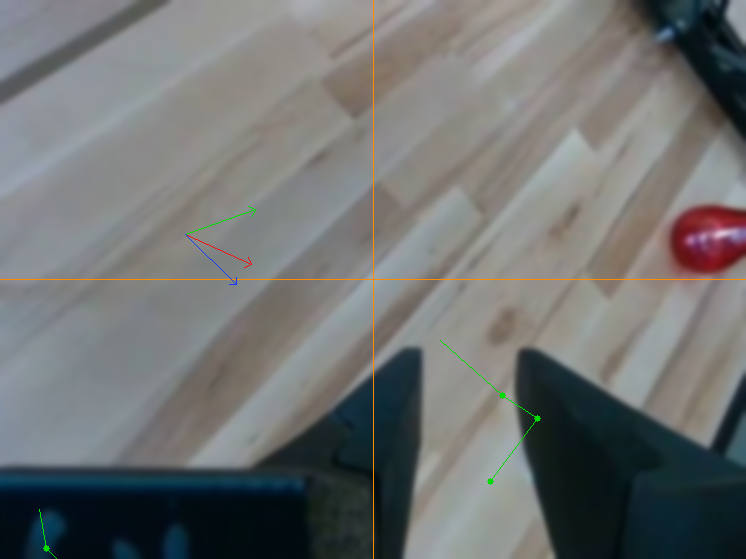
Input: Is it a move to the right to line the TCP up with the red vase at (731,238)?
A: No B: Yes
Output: B
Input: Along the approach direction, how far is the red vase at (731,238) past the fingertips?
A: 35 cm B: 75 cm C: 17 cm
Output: A
